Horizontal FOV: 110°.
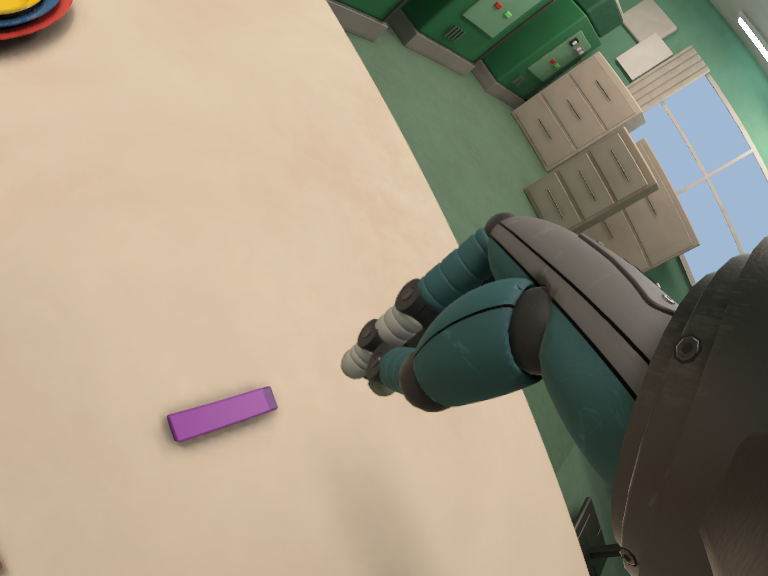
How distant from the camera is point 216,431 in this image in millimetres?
264

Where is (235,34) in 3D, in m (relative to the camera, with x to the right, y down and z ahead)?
(-0.211, -0.359, 0.460)

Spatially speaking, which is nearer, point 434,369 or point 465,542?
point 434,369

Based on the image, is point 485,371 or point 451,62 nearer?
point 485,371

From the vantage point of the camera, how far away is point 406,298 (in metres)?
0.13

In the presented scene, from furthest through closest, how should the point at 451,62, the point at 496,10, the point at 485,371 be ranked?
the point at 451,62 → the point at 496,10 → the point at 485,371

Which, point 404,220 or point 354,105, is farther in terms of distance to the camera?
point 354,105

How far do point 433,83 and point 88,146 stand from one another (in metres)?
3.32

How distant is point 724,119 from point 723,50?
100.0 centimetres

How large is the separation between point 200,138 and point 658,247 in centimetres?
449.8

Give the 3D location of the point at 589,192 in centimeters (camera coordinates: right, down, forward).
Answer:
(170.7, -79.3, 295.1)

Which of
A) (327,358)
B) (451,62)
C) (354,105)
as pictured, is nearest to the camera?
(327,358)

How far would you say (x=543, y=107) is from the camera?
415.9 cm

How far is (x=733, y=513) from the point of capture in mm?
17

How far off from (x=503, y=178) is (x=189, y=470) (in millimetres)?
3295

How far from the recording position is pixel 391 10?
239.9 centimetres

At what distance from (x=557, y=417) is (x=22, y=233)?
97.88 inches

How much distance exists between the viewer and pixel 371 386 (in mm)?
153

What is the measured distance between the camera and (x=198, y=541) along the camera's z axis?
8.54 inches

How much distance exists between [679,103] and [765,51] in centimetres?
146.6

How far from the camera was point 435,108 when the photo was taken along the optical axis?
2834mm

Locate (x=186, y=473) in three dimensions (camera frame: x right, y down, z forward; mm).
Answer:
(-138, 130, 235)

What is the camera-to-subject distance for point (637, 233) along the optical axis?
3.71 meters
